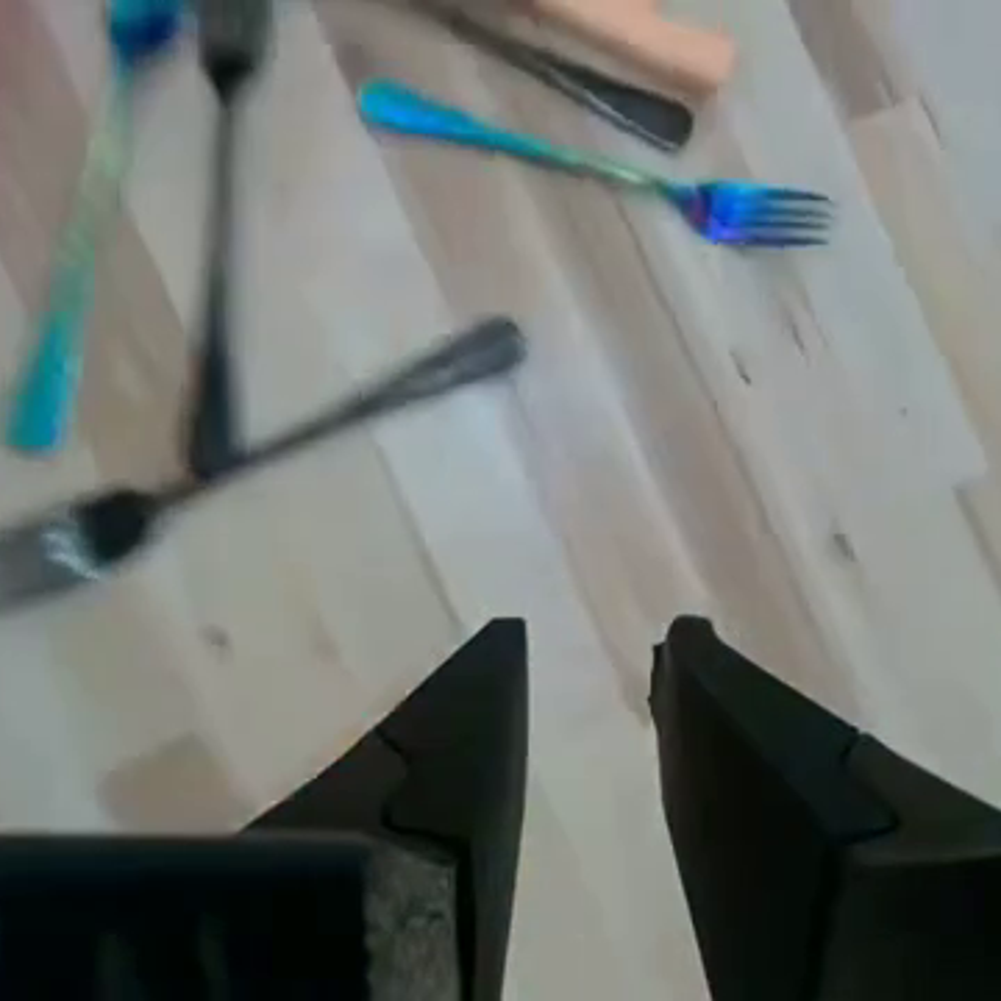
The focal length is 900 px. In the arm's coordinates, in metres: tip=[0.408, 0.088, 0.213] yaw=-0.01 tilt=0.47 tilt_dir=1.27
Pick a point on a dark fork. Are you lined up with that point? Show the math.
Dark fork: at (59, 551)
Where the gripper would land: (444, 609)
Offset right in the picture ≈ -0.129 m
Offset up in the picture ≈ 0.019 m
Picture right, in the arm's axes = (cos(yaw), sin(yaw)) = (cos(-0.01), sin(-0.01)) = (1.000, -0.010)
Picture up, in the arm's axes = (-sin(yaw), cos(yaw)) = (0.010, 1.000)
Move = offset right × picture right + offset up × picture up = -0.129 × (1.000, -0.010) + 0.019 × (0.010, 1.000) = (-0.129, 0.020) m
Goal = tip + move = (0.408, 0.088) + (-0.129, 0.020) = (0.279, 0.108) m
Length of the move = √((-0.129)² + 0.020²) = 0.131 m
Lined up (within 0.02 m)? 0.131 ≥ 0.02, so no
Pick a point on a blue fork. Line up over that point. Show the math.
Blue fork: at (746, 212)
Where the gripper would land: (444, 609)
Offset right in the picture ≈ 0.113 m
Offset up in the picture ≈ 0.150 m
Picture right, in the arm's axes = (cos(yaw), sin(yaw)) = (cos(-0.01), sin(-0.01)) = (1.000, -0.010)
Picture up, in the arm's axes = (-sin(yaw), cos(yaw)) = (0.010, 1.000)
Move = offset right × picture right + offset up × picture up = 0.113 × (1.000, -0.010) + 0.150 × (0.010, 1.000) = (0.115, 0.149) m
Goal = tip + move = (0.408, 0.088) + (0.115, 0.149) = (0.523, 0.237) m
Length of the move = √(0.115² + 0.149²) = 0.188 m
Lined up already (within 0.02 m)? 0.188 ≥ 0.02, so no
